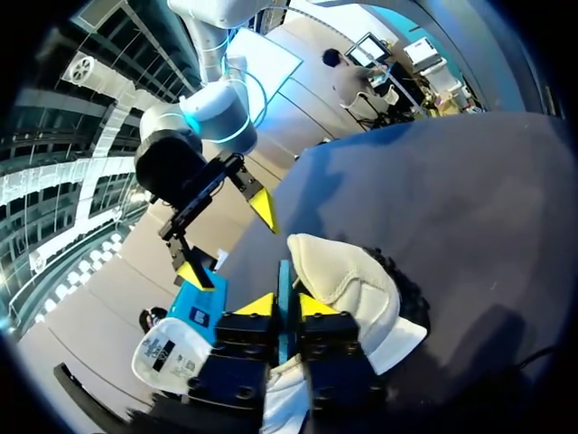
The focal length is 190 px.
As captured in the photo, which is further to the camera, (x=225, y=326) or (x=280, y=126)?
(x=280, y=126)

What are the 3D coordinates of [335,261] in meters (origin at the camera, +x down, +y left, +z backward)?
(0.022, -0.027, -0.101)

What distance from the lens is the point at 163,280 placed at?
2.023 m

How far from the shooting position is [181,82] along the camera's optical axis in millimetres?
4156

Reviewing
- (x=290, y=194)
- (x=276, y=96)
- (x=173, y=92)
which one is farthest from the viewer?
(x=173, y=92)

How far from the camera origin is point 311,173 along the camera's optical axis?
0.607 metres

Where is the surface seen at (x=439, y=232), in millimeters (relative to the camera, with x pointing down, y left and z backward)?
(11, -149, -143)

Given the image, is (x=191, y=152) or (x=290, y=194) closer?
(x=191, y=152)

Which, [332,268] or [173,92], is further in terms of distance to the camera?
[173,92]

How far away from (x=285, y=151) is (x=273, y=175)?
0.325 meters

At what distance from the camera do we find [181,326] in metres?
0.135

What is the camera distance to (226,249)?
255.1 centimetres

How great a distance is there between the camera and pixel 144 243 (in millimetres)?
2035

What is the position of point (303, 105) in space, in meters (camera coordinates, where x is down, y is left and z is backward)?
(-1.264, -0.182, -1.803)

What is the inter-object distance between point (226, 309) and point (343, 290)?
1.668 ft

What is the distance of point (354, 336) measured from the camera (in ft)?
0.227

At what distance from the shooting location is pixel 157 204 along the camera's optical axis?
2.216 m

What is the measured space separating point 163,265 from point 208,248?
2.326 ft

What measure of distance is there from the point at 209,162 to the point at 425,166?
0.274 m

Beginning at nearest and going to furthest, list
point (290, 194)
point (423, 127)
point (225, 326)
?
point (225, 326), point (423, 127), point (290, 194)

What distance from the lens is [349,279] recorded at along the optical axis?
9.6 centimetres

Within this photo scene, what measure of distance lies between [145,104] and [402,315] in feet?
19.775

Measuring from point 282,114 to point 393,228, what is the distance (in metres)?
2.058
